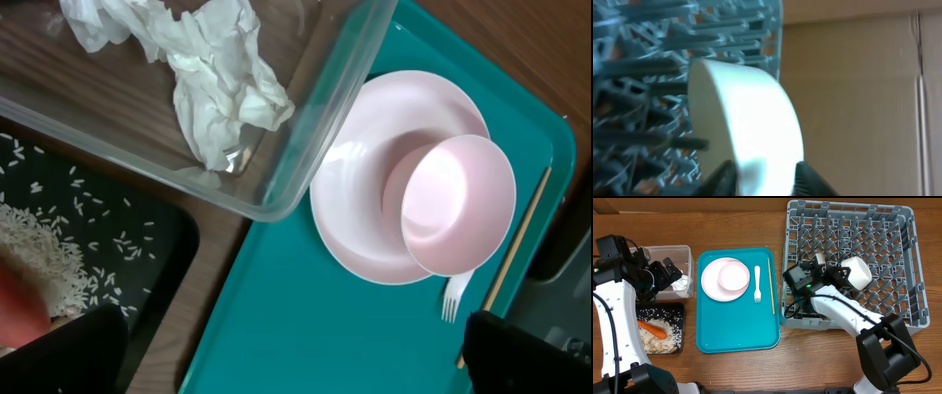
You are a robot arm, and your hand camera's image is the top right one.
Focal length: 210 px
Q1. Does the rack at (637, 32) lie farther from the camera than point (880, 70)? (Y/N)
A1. N

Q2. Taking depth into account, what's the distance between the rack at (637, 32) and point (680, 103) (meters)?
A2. 0.090

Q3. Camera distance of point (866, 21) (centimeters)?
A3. 66.0

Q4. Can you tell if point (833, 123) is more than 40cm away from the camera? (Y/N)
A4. Y

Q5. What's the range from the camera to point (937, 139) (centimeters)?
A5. 56.1

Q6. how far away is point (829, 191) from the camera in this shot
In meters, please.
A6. 0.065

